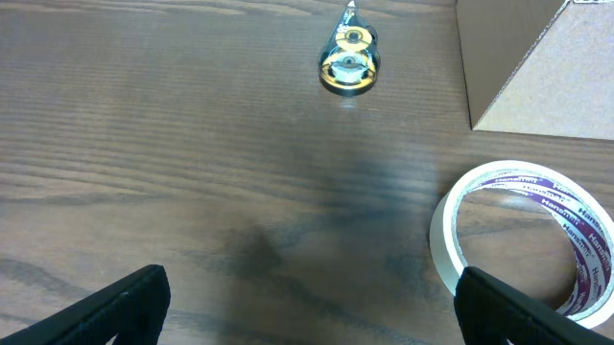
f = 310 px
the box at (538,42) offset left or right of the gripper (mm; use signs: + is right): +112
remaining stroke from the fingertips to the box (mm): 92
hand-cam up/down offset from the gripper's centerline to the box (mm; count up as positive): +63
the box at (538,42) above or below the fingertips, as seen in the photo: above
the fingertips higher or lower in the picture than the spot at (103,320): higher
